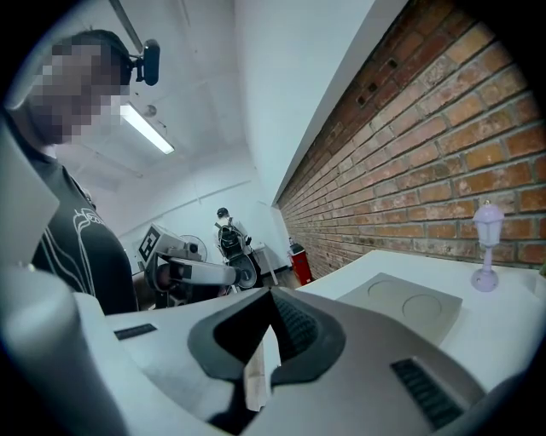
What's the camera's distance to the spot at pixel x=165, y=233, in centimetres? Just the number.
17.5
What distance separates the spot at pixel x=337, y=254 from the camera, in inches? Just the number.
37.2
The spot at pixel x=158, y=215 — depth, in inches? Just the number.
90.6
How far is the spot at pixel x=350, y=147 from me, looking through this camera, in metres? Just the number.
0.505
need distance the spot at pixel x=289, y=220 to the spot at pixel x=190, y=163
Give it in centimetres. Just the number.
246.0
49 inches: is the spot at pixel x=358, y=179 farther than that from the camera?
no
